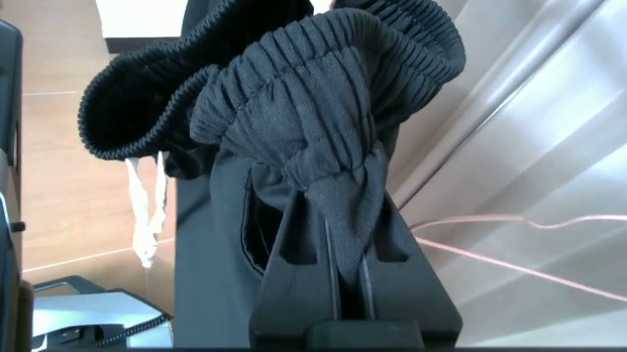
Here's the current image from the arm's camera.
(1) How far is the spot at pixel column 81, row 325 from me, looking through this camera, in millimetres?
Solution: 824 mm.
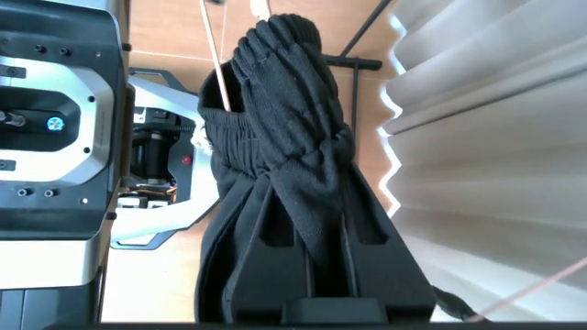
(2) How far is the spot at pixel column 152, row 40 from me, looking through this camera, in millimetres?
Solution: 1234 mm.
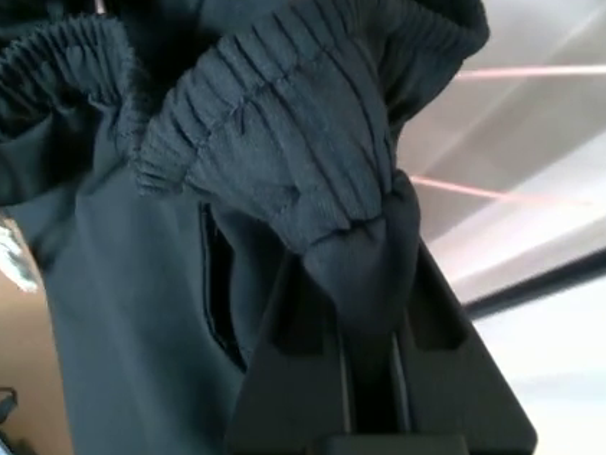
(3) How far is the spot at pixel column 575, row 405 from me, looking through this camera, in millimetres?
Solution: 835 mm.
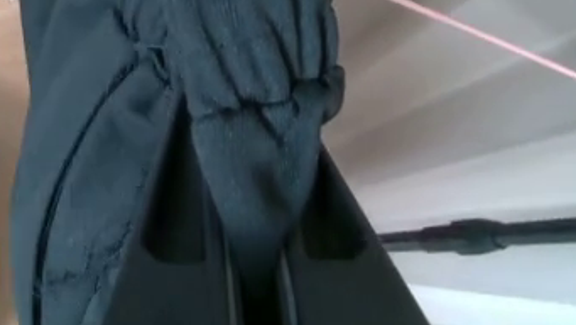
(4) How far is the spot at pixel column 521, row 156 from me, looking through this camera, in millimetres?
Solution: 831 mm.
